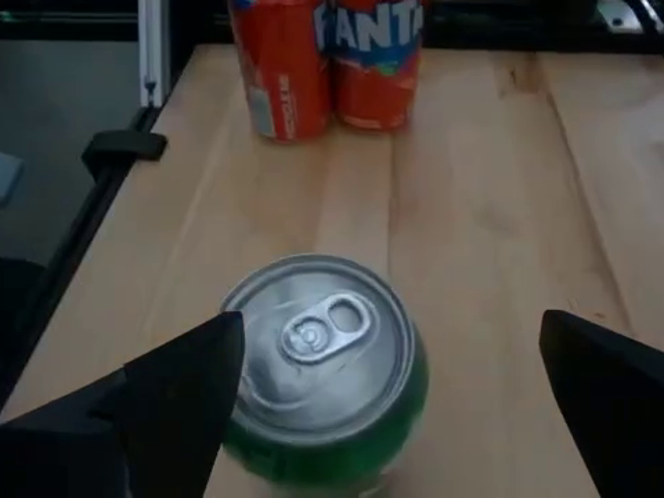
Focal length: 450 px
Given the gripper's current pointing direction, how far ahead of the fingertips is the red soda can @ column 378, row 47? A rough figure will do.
23 cm
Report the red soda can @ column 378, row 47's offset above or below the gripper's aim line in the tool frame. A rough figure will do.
up: 8 cm
